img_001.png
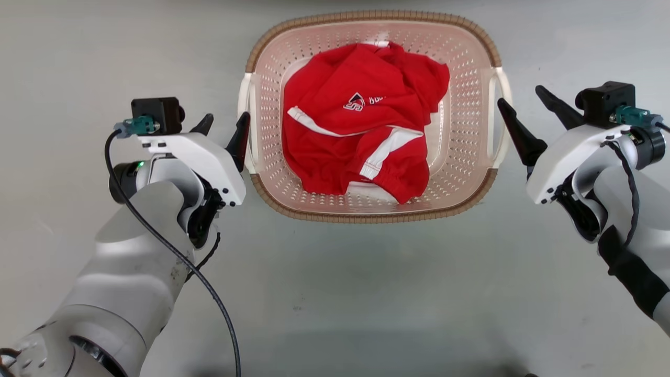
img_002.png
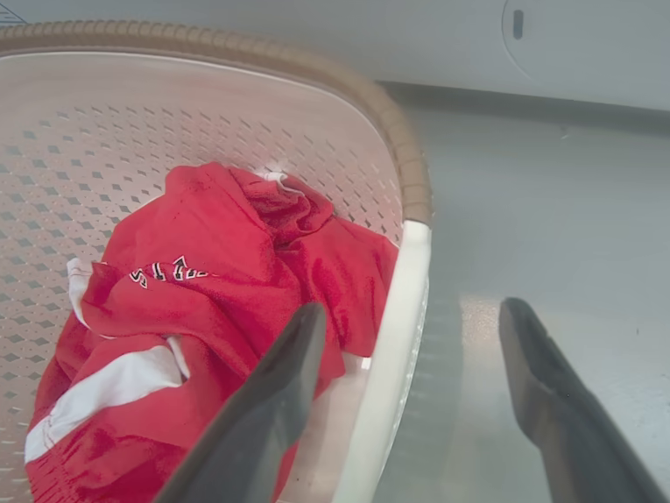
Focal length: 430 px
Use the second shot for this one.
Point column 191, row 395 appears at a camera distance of 186 millimetres.
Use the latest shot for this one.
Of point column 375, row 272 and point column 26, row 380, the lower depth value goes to point column 375, row 272.
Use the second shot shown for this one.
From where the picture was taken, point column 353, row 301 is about 223 millimetres away.
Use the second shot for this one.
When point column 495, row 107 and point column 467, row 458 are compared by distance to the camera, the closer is point column 467, row 458.
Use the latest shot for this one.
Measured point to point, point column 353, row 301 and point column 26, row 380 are 213 millimetres apart.
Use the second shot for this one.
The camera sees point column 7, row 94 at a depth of 237 millimetres.
